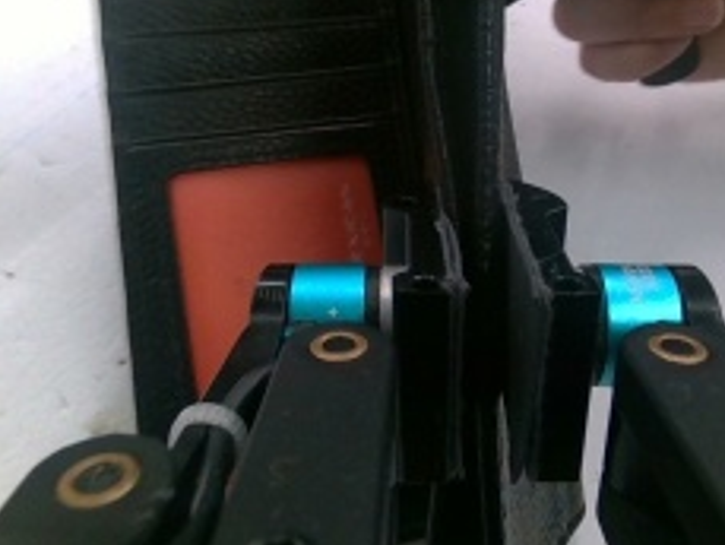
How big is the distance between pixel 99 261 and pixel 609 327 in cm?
16.9

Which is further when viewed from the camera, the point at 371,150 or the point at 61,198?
the point at 61,198

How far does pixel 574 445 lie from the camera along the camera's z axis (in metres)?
0.086

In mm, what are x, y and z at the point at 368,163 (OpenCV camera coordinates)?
(2, -27, 166)

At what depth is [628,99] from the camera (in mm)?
320

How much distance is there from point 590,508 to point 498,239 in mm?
110

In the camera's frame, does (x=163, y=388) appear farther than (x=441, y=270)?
Yes

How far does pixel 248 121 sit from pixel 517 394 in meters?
0.108

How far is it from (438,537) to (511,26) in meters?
0.309

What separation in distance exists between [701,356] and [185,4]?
0.149 m

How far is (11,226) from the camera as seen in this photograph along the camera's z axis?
21.7 cm

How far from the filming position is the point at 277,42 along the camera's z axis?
0.561ft

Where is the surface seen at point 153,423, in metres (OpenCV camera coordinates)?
(-0.048, 0.035, 0.166)

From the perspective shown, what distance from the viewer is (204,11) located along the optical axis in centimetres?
17.2

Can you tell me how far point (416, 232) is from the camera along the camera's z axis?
0.332ft

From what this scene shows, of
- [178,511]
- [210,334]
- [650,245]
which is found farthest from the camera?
[650,245]

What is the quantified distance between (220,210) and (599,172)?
0.173 m

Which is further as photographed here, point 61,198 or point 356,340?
point 61,198

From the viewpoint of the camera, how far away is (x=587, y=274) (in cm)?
8.5

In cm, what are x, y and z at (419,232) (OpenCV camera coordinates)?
(0.9, -0.6, 10.1)

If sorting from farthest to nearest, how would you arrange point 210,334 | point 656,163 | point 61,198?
point 656,163
point 61,198
point 210,334

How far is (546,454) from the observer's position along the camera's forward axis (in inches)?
3.38

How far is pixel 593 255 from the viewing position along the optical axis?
24.3 cm
